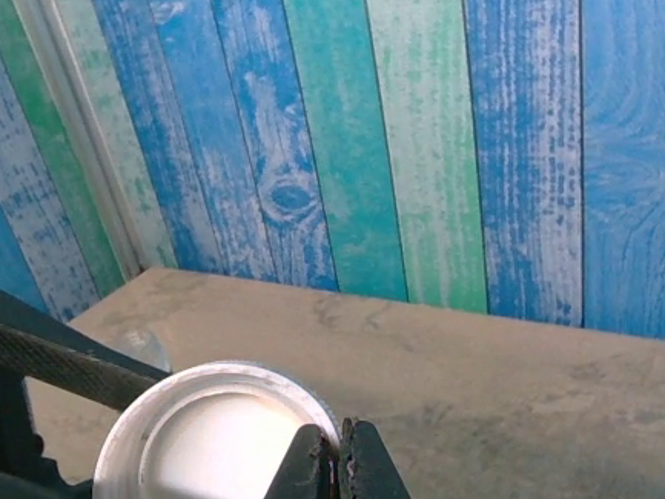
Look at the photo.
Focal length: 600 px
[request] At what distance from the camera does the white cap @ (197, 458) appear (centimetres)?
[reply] 10.5
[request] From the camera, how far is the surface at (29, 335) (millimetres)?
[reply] 131
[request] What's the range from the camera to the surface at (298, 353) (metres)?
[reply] 0.621
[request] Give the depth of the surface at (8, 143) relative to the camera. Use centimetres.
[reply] 76.7
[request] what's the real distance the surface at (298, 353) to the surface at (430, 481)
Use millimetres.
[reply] 219
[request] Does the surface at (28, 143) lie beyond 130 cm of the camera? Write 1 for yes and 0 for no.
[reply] 0
